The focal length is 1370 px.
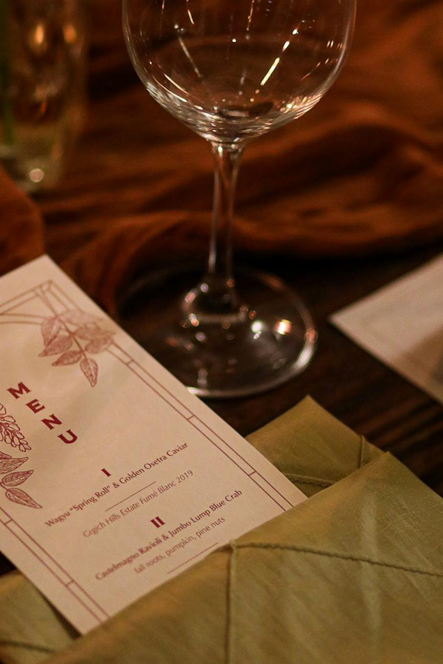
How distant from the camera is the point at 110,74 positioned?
0.90 m

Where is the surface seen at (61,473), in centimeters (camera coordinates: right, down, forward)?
(-7, 6, 61)

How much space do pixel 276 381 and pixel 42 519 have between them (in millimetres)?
159

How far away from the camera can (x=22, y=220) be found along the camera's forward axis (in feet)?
2.40

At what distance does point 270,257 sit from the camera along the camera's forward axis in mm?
785

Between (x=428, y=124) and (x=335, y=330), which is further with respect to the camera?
(x=428, y=124)

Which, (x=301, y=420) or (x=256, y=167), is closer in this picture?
(x=301, y=420)

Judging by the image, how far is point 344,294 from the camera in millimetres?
769

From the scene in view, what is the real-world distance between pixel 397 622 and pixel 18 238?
0.30m

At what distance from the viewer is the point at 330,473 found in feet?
2.06

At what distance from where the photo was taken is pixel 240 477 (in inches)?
24.3

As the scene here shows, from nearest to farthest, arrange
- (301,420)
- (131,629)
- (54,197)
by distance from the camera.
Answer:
(131,629) → (301,420) → (54,197)

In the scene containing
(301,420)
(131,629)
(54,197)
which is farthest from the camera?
(54,197)

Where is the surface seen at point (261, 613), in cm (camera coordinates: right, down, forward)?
(2, 11, 55)

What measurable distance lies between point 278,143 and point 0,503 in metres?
0.34

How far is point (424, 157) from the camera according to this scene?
0.85 metres

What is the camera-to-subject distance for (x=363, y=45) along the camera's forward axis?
95cm

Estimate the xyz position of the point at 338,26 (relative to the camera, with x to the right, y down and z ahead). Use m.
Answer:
(0.05, -0.14, 0.62)

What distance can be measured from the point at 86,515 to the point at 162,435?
0.06 metres

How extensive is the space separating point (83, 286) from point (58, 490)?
159 millimetres

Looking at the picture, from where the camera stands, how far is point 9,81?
78 cm

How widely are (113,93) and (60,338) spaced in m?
0.28

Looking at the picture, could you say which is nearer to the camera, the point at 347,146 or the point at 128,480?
the point at 128,480
